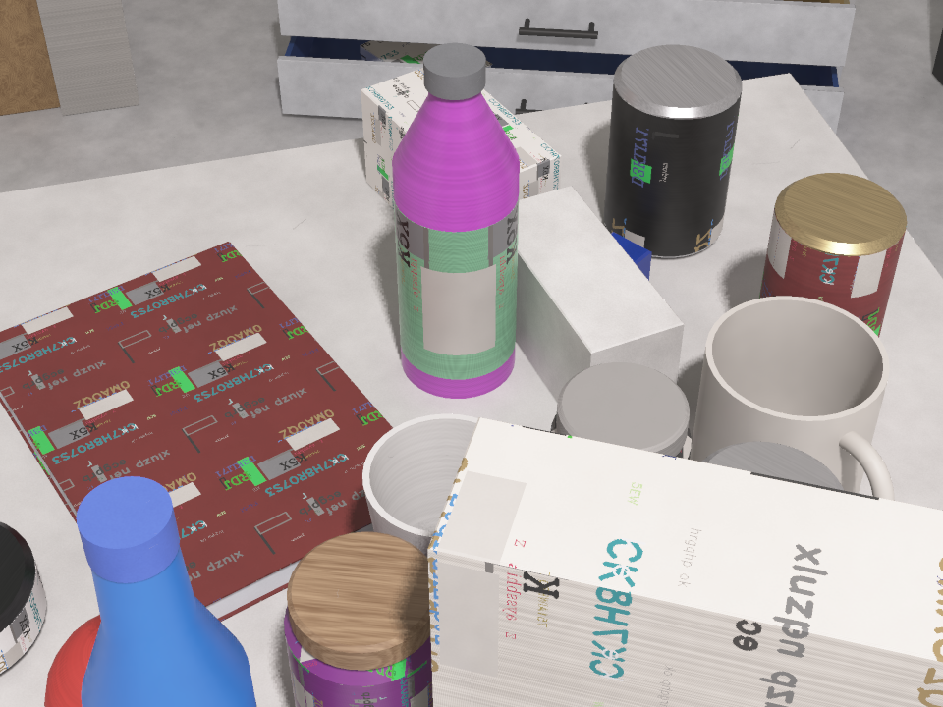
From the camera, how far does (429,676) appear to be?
0.61 meters

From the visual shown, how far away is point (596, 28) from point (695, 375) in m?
1.43

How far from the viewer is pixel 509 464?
19.92 inches

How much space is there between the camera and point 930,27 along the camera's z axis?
2.52 meters

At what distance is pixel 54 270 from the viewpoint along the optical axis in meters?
0.92

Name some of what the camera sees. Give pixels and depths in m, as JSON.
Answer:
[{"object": "block", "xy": [584, 296], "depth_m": 0.803}, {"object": "book", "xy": [199, 417], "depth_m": 0.809}]

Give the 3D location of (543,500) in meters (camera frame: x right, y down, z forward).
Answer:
(0.023, 0.048, 0.495)

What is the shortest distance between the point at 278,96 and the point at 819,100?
82.5 centimetres

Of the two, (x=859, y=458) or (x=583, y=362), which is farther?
(x=583, y=362)

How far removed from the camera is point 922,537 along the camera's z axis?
0.48 m

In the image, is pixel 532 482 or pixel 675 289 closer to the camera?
pixel 532 482

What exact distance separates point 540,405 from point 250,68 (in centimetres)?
171.5

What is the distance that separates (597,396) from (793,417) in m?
0.10

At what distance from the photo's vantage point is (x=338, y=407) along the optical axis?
814 millimetres

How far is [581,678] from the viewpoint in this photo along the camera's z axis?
50.5cm

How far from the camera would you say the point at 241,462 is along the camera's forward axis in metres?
0.79

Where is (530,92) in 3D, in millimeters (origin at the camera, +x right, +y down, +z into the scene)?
(88, -384, 2243)

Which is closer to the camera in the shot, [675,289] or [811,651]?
[811,651]
